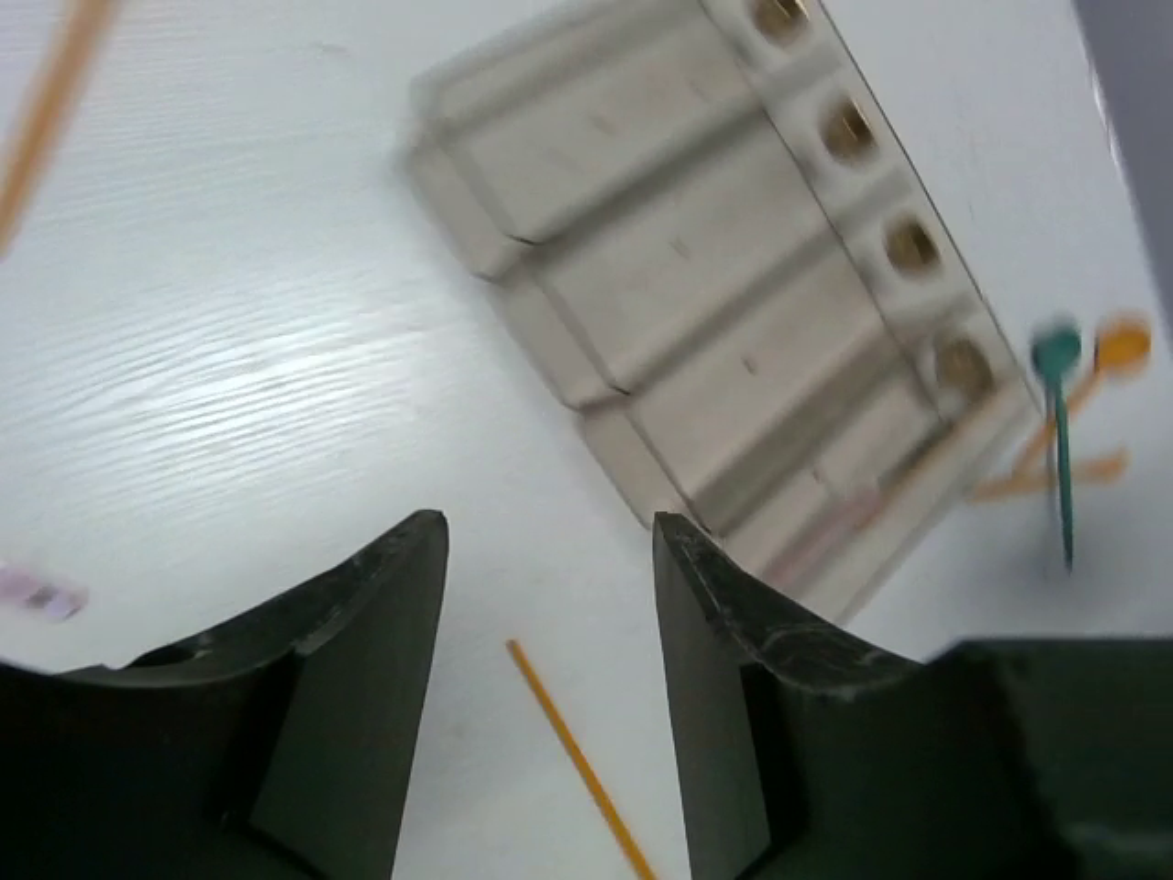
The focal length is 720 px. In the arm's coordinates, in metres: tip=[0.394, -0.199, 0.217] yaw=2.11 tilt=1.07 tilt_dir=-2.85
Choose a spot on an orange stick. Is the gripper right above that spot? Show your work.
Orange stick: at (609, 811)
Going straight down, the gripper lands at: (389, 535)
Error right in the image ≈ 0.116 m
Error up in the image ≈ -0.139 m
Image right, in the arm's axes = (cos(yaw), sin(yaw)) = (cos(2.11), sin(2.11)) = (-0.513, 0.858)
Image up, in the arm's axes = (-sin(yaw), cos(yaw)) = (-0.858, -0.513)
Move = error right · image right + error up · image up = 0.116 · (-0.513, 0.858) + (-0.139) · (-0.858, -0.513) = (0.060, 0.171) m
Target = tip + move = (0.394, -0.199) + (0.060, 0.171) = (0.454, -0.028) m
Length of the move = √(0.060² + 0.171²) = 0.181 m
Lined up (within 0.02 m)? 0.181 ≥ 0.02, so no
